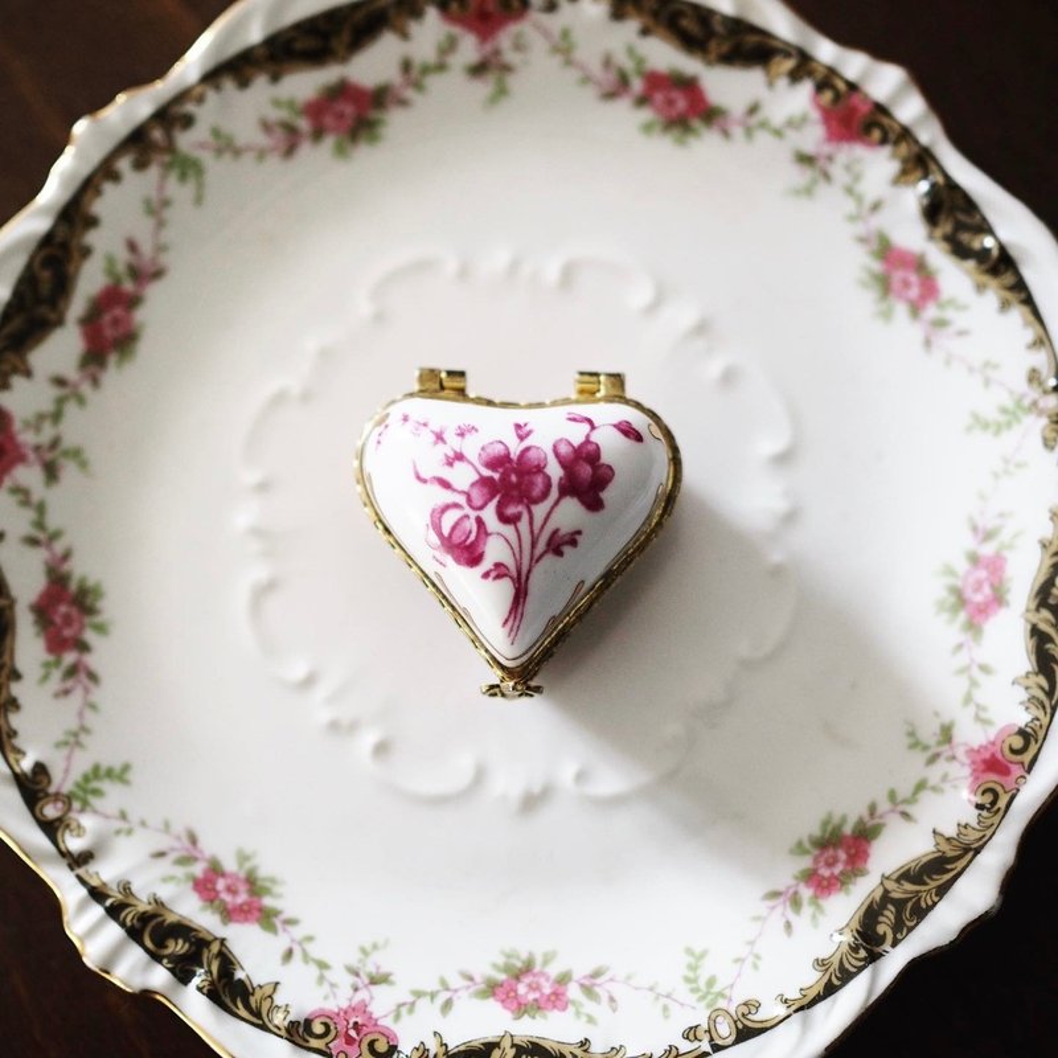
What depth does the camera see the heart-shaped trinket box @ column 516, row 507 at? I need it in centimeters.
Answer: 25.0
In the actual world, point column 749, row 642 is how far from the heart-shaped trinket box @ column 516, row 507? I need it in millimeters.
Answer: 49
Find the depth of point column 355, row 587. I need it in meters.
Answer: 0.276
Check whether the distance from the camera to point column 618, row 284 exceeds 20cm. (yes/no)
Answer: yes
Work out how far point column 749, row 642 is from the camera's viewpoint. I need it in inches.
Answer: 10.7
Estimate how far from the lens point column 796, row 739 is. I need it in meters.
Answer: 0.269
